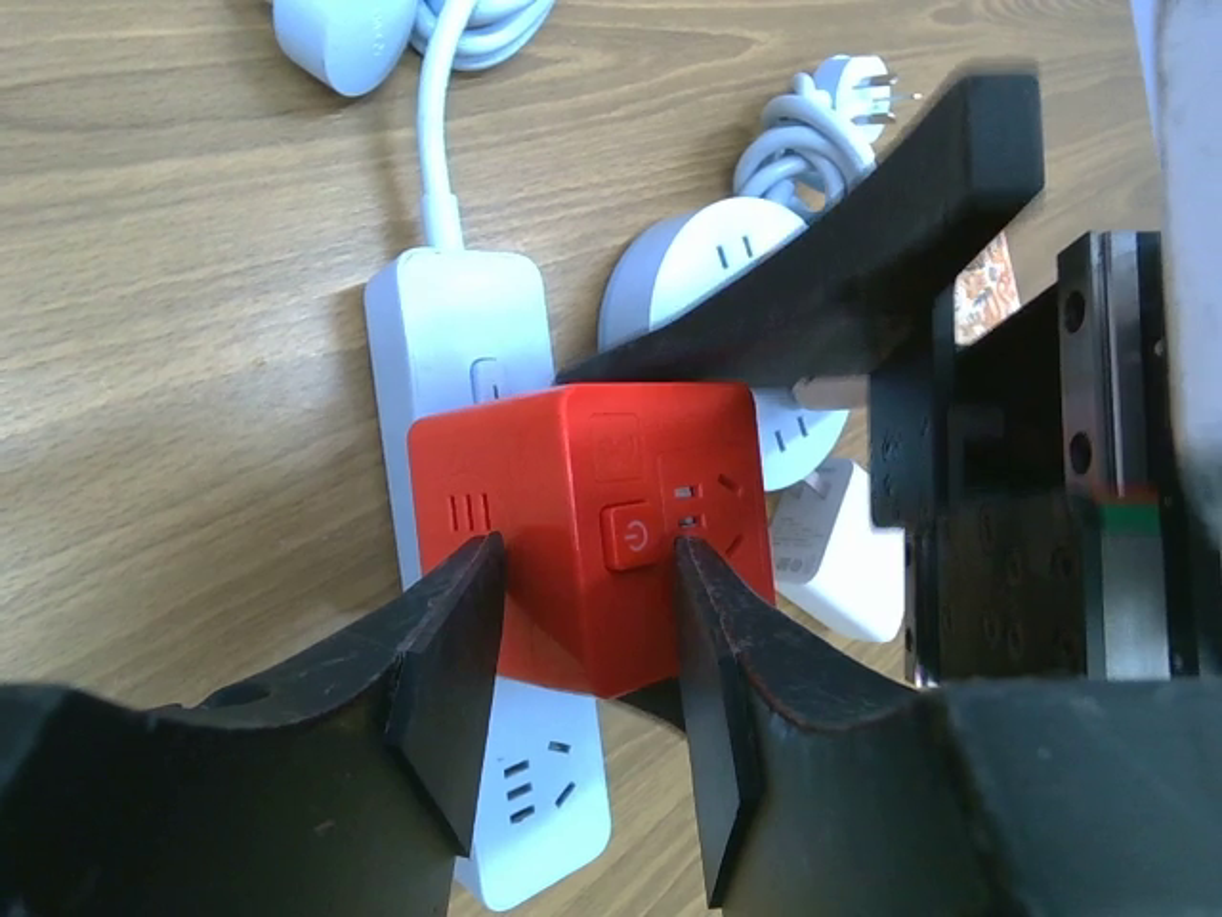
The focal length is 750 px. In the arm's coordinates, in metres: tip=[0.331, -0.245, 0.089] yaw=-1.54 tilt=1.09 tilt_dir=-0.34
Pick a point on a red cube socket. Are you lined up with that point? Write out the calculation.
Red cube socket: at (592, 476)
Spot straight below the gripper: (587, 550)
Offset right in the image ≈ -0.007 m
Offset up in the image ≈ 0.014 m
Image right, in the arm's axes = (cos(yaw), sin(yaw)) = (cos(-1.54), sin(-1.54)) = (0.031, -1.000)
Image up, in the arm's axes = (-sin(yaw), cos(yaw)) = (1.000, 0.031)
Move = offset right × image right + offset up × image up = -0.007 × (0.031, -1.000) + 0.014 × (1.000, 0.031) = (0.014, 0.007) m
Target = tip + move = (0.331, -0.245) + (0.014, 0.007) = (0.345, -0.238) m
Length of the move = √(0.014² + 0.007²) = 0.016 m
Lined up (within 0.02 m)? 0.016 < 0.02, so yes
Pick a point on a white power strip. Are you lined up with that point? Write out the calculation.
White power strip: at (461, 339)
Spot straight below the gripper: (587, 550)
Offset right in the image ≈ -0.006 m
Offset up in the image ≈ 0.054 m
Image right, in the arm's axes = (cos(yaw), sin(yaw)) = (cos(-1.54), sin(-1.54)) = (0.031, -1.000)
Image up, in the arm's axes = (-sin(yaw), cos(yaw)) = (1.000, 0.031)
Move = offset right × image right + offset up × image up = -0.006 × (0.031, -1.000) + 0.054 × (1.000, 0.031) = (0.054, 0.008) m
Target = tip + move = (0.331, -0.245) + (0.054, 0.008) = (0.385, -0.237) m
Length of the move = √(0.054² + 0.008²) = 0.055 m
Lined up (within 0.02 m)? 0.055 ≥ 0.02, so no
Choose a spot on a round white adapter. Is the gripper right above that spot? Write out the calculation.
Round white adapter: at (346, 42)
Spot straight below the gripper: (587, 550)
Offset right in the image ≈ -0.037 m
Offset up in the image ≈ 0.122 m
Image right, in the arm's axes = (cos(yaw), sin(yaw)) = (cos(-1.54), sin(-1.54)) = (0.031, -1.000)
Image up, in the arm's axes = (-sin(yaw), cos(yaw)) = (1.000, 0.031)
Move = offset right × image right + offset up × image up = -0.037 × (0.031, -1.000) + 0.122 × (1.000, 0.031) = (0.121, 0.041) m
Target = tip + move = (0.331, -0.245) + (0.121, 0.041) = (0.452, -0.204) m
Length of the move = √(0.121² + 0.041²) = 0.128 m
Lined up (within 0.02 m)? 0.128 ≥ 0.02, so no
